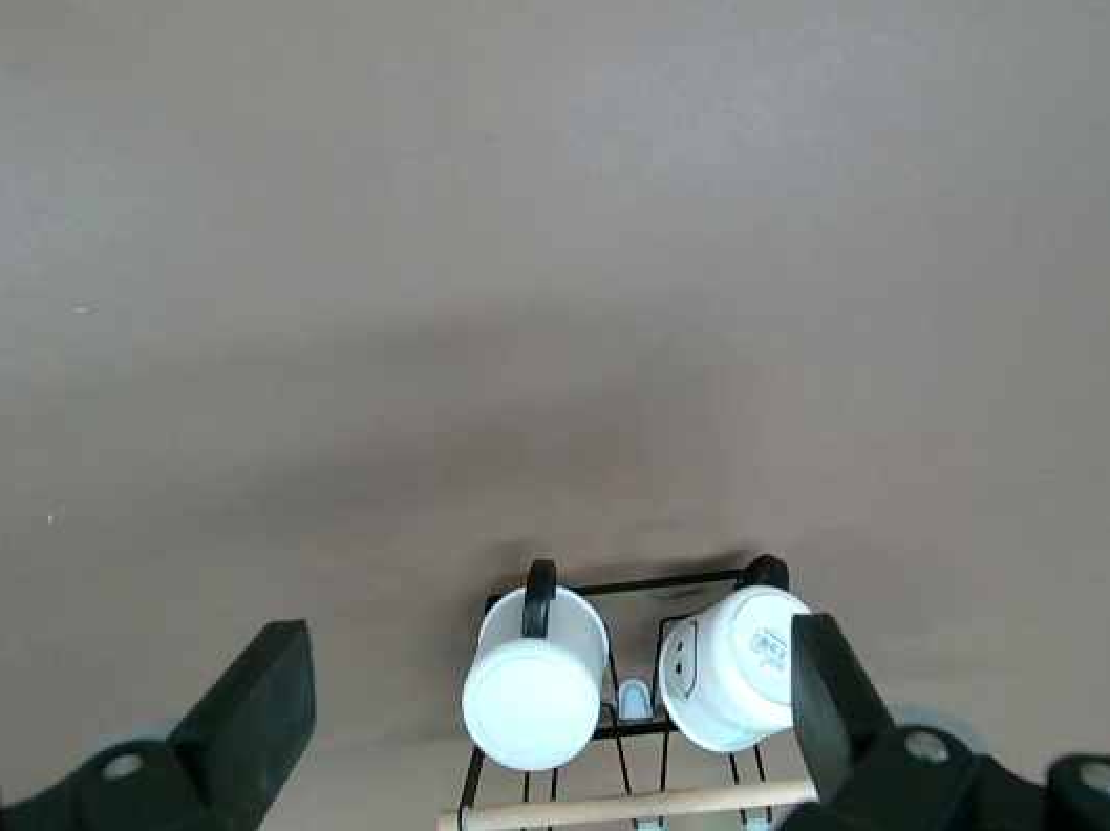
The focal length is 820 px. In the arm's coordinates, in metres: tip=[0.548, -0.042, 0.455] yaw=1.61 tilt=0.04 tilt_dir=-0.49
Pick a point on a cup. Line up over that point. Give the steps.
Cup: pixel (534, 678)
Where the gripper would land: (599, 323)
Offset right in the image: about -0.040 m
Offset up in the image: about -0.197 m
Image right, in the arm's axes = (cos(yaw), sin(yaw)) = (cos(1.61), sin(1.61)) = (-0.039, 0.999)
Image up, in the arm's axes = (-sin(yaw), cos(yaw)) = (-0.999, -0.039)
Move = offset right * image right + offset up * image up = -0.040 * (-0.039, 0.999) + (-0.197) * (-0.999, -0.039) = (0.198, -0.032) m
Target = tip + move = (0.548, -0.042) + (0.198, -0.032) = (0.746, -0.074) m
Distance to move = sqrt(0.198^2 + (-0.032)^2) = 0.201 m
Lined up before moving (within 0.02 m)? 0.201 >= 0.02, so no
